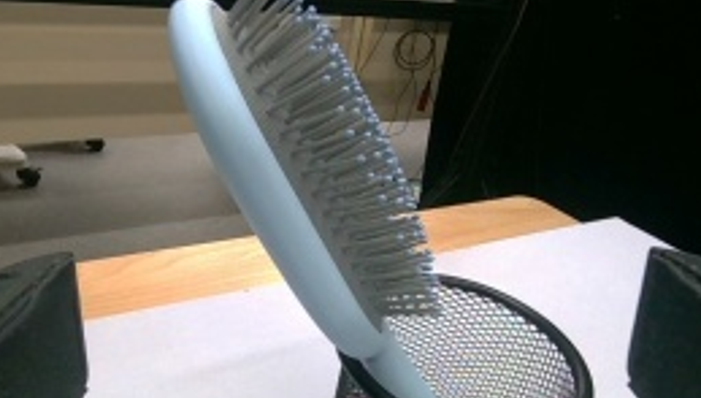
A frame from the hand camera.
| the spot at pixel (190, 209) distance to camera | 175 centimeters |
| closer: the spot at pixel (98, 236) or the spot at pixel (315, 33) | The spot at pixel (315, 33) |
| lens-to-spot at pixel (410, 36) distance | 165 centimeters |
